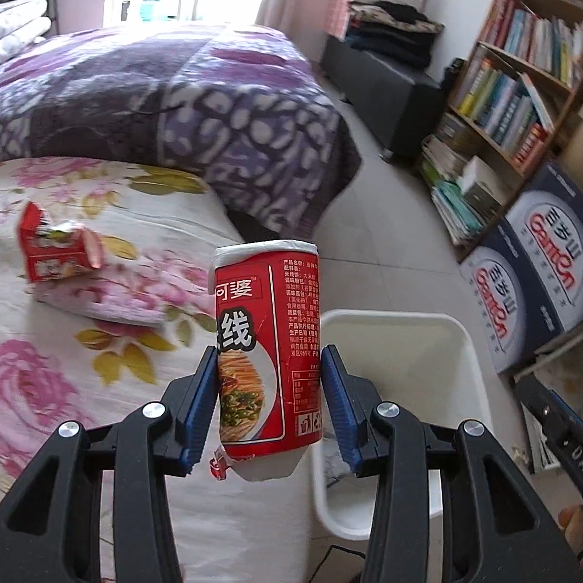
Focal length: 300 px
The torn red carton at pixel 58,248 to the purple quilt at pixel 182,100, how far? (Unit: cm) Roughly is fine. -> Approx. 29 cm
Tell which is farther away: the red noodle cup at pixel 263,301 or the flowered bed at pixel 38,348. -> The flowered bed
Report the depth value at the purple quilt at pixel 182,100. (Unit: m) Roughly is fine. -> Approx. 0.37 m
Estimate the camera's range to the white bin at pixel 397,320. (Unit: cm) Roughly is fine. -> Approx. 30 cm
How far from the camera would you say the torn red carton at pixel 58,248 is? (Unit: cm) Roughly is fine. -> Approx. 22 cm
